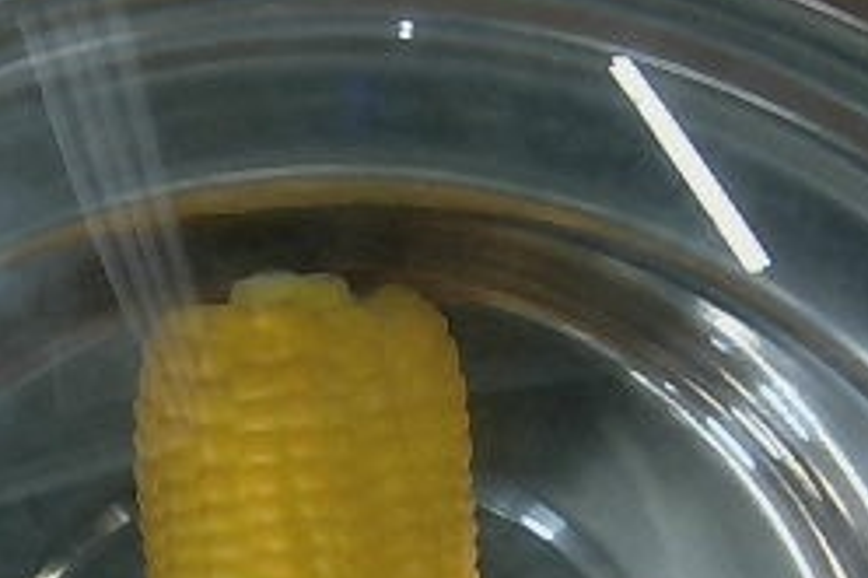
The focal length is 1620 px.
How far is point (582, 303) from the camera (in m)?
0.241
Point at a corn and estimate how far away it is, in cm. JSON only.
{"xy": [299, 429], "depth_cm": 22.8}
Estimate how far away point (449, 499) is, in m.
0.237
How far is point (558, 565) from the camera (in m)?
0.291
